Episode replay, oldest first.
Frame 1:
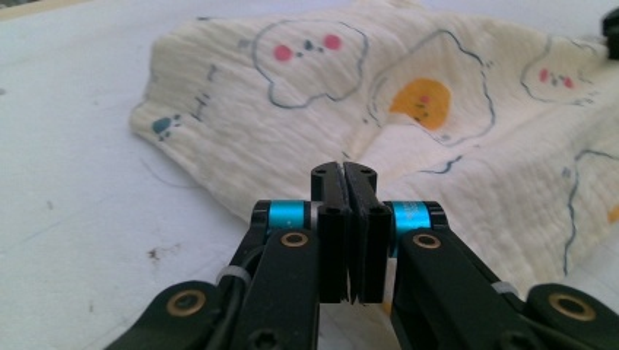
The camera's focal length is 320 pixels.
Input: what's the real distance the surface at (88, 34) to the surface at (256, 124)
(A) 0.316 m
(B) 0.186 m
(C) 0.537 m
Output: (B)
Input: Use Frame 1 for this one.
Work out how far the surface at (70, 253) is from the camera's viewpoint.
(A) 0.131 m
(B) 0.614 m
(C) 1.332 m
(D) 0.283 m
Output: (A)
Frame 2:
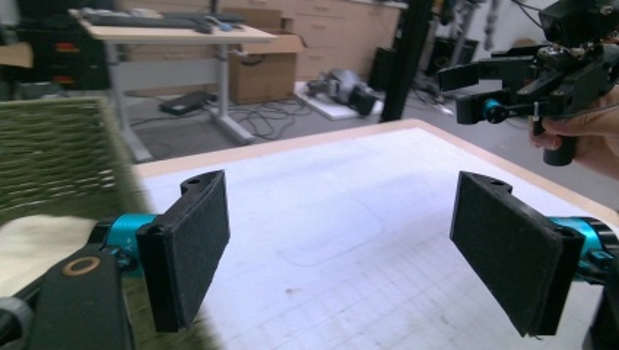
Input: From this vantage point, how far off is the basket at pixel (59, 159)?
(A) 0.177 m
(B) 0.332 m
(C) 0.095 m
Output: (B)
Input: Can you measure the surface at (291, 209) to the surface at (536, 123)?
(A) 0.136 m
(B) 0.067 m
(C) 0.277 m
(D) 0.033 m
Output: (C)
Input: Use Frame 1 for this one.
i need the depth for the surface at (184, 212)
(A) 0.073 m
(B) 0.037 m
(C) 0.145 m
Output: (C)
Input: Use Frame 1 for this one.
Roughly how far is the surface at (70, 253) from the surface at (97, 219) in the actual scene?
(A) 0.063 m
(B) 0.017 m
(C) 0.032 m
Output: (B)
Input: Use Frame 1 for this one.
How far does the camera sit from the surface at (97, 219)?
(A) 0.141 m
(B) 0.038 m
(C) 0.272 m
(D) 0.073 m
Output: (A)
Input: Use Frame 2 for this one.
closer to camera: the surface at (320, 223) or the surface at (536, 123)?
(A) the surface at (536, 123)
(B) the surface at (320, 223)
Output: (A)
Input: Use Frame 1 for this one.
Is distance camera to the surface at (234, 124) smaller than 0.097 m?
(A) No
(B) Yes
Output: (A)
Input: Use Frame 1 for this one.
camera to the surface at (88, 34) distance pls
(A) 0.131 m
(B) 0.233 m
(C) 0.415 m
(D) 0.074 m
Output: (B)
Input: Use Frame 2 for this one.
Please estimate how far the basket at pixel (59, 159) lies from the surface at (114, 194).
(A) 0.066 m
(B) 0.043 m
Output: (A)
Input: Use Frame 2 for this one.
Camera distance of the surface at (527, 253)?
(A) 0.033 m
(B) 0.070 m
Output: (B)
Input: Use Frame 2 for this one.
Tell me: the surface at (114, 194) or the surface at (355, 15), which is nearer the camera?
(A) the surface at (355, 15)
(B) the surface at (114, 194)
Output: (B)
